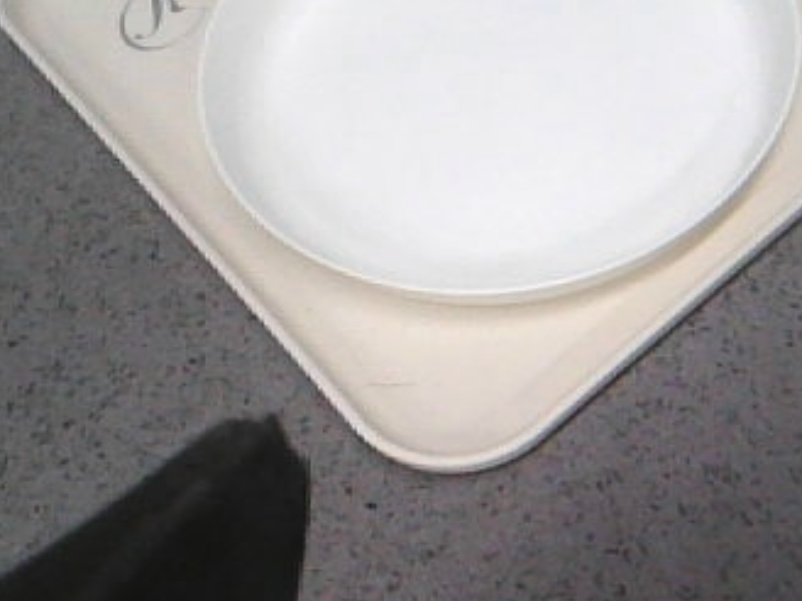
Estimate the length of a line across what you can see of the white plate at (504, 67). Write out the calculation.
Real span ≈ 18.1 cm
Edge pixels: (201, 69), (798, 69)
Span in pixels = 798 - 201 = 597 px
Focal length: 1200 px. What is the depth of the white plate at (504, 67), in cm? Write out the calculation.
Distance from the camera = focal length × real span / span in pixels = 1200 × 18.1 / 597 = 36.4 cm
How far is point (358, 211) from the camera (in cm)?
35.3
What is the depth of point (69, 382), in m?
0.334
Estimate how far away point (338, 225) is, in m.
0.349
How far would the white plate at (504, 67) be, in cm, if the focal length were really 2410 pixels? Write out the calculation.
Distance from the camera = focal length × real span / span in pixels = 2410 × 18.1 / 597 = 73.1 cm
